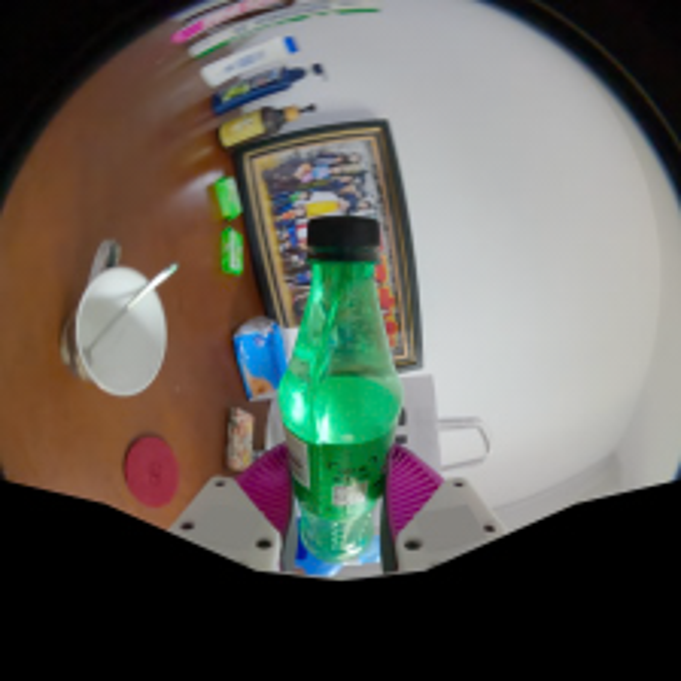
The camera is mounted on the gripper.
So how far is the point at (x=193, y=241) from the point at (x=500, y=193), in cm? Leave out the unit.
69.3
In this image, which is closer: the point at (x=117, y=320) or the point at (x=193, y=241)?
point at (x=117, y=320)
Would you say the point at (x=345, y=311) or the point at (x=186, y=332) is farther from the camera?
point at (x=186, y=332)
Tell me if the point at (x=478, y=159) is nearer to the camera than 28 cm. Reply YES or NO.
NO
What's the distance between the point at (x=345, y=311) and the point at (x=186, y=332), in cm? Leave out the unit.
33.0
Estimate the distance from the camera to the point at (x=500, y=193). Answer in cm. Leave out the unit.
50.7
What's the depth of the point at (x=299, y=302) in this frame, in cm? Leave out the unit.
60.2
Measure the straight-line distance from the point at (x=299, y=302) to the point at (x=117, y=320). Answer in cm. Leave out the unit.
45.0
